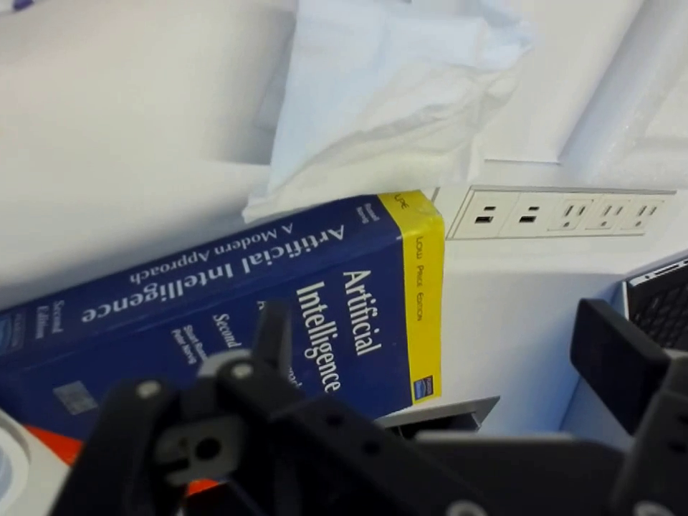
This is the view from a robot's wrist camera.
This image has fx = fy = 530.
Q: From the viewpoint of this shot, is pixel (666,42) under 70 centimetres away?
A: Yep.
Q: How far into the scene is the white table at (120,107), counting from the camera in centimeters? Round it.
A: 22 centimetres.
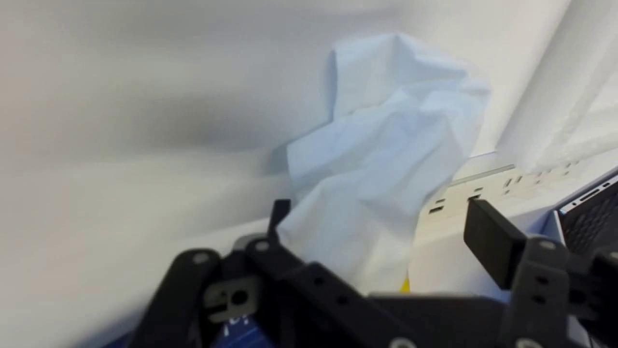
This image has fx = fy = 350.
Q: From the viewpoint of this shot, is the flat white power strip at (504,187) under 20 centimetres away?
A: Nope.
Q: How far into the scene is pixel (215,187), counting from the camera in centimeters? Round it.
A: 17 centimetres.
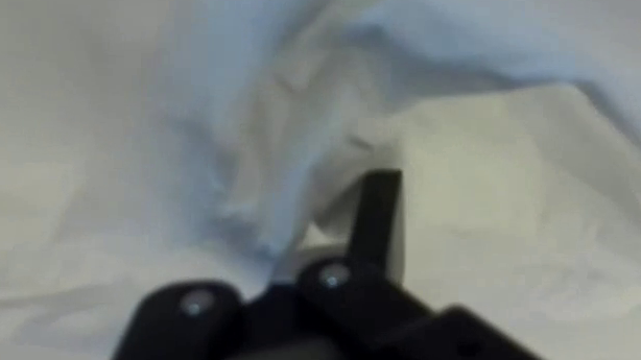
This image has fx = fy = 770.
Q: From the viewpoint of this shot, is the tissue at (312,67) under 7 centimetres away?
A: Nope.
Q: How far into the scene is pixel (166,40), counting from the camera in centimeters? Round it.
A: 14 centimetres.
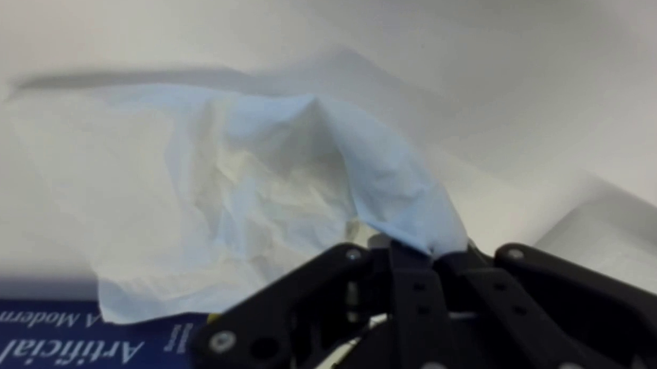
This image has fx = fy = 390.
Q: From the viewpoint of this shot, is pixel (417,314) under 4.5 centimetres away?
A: Nope.
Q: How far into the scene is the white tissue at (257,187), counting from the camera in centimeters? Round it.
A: 16 centimetres.
